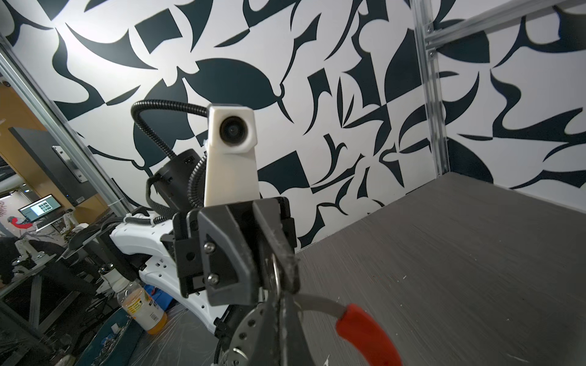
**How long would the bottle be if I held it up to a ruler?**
Looks like 20.3 cm.

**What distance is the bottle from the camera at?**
It's 63.0 cm away.

